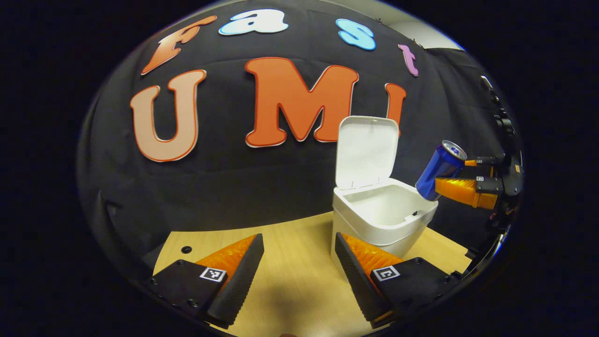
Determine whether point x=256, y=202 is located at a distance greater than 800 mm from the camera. Nope
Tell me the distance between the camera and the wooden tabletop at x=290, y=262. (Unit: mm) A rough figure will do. 395 mm
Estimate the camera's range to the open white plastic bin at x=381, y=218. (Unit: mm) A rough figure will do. 401 mm
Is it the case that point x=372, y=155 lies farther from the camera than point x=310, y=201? Nope
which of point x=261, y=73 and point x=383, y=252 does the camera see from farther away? Point x=261, y=73
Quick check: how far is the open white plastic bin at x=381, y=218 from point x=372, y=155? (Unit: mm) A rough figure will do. 234 mm
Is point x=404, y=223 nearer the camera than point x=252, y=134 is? Yep
